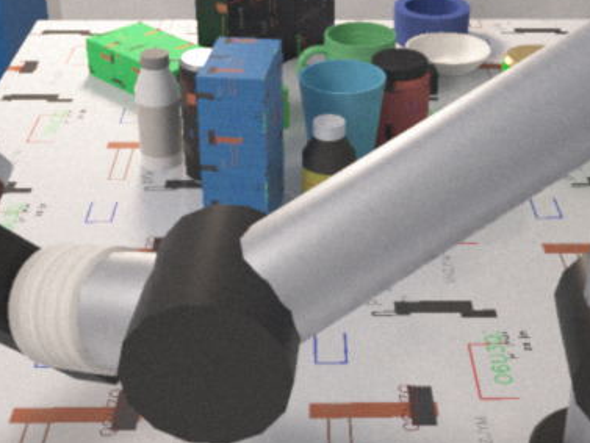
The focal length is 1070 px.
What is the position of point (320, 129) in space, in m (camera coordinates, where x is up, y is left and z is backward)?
(0.086, -0.023, -0.996)

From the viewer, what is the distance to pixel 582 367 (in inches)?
25.08

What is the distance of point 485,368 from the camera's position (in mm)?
860

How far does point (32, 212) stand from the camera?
1.082 meters

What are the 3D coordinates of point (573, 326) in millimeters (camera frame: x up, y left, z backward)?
(-65, -172, -662)

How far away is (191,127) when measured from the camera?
3.585 feet

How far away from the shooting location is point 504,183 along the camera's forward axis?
20.85 inches

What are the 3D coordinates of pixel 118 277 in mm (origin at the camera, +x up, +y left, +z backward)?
(-28, 90, -554)

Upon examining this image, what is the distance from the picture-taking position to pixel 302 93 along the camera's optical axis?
3.560 ft

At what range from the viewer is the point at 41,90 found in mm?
1338

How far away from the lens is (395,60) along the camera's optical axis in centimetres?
113.5

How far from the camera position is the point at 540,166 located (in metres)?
0.532
